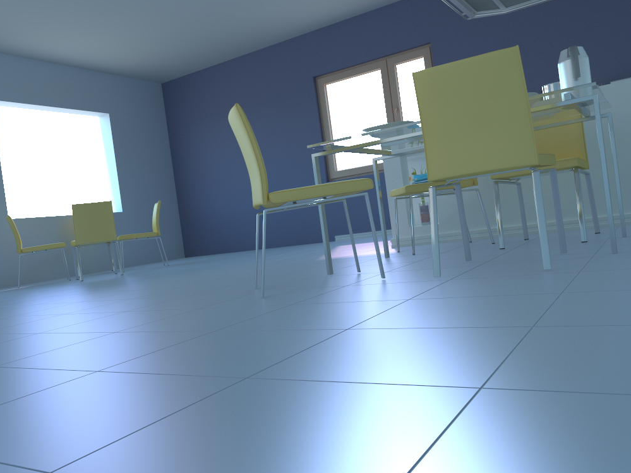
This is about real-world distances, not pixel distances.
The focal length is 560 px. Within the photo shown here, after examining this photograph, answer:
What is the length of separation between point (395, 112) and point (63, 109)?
391 cm

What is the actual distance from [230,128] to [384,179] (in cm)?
232

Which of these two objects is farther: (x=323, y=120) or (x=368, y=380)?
(x=323, y=120)

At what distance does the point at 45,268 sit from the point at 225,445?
6278 millimetres

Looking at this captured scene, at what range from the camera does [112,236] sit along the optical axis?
5.23 m

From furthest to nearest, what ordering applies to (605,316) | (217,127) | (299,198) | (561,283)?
1. (217,127)
2. (299,198)
3. (561,283)
4. (605,316)

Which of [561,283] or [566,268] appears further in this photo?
[566,268]

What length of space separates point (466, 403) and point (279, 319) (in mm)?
847

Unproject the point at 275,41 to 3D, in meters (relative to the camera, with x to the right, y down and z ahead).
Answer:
(-0.48, -2.37, 6.80)

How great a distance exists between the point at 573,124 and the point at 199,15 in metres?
4.17

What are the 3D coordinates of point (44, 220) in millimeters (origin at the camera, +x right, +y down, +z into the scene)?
(-3027, -177, 6261)

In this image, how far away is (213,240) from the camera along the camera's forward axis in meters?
7.71

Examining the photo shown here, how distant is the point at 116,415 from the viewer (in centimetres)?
82

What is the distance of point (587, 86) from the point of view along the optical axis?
1902 millimetres

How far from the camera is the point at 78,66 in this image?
677 centimetres

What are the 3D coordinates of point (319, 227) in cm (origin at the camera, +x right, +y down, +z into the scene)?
(5, -12, 679)

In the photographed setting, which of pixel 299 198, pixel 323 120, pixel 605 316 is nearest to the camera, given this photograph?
pixel 605 316

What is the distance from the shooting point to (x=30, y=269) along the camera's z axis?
6068 millimetres

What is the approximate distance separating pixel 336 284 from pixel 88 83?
5.98 meters

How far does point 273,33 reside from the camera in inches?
256

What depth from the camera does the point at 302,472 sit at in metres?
0.55

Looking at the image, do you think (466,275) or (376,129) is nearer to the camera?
(466,275)

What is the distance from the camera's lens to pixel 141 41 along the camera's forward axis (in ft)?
20.4
